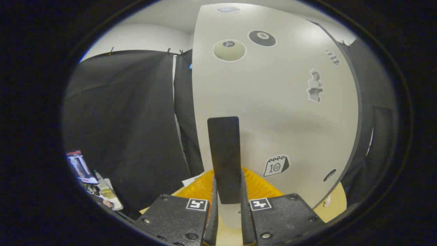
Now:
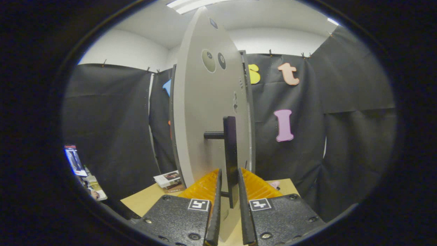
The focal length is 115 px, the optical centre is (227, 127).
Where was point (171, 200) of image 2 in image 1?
on the gripper
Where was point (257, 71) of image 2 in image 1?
hidden
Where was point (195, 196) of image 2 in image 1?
on the gripper
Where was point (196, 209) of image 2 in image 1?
on the gripper
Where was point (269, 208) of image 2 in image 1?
on the gripper
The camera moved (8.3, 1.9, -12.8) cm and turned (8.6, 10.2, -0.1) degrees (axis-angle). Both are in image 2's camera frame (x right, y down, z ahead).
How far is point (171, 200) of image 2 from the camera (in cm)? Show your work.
In image 1: it moves with the camera, so can't triangulate
Depth ≈ 6.1 cm
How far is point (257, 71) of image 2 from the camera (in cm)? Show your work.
In image 1: hidden, so can't triangulate
Depth ≈ 93.5 cm
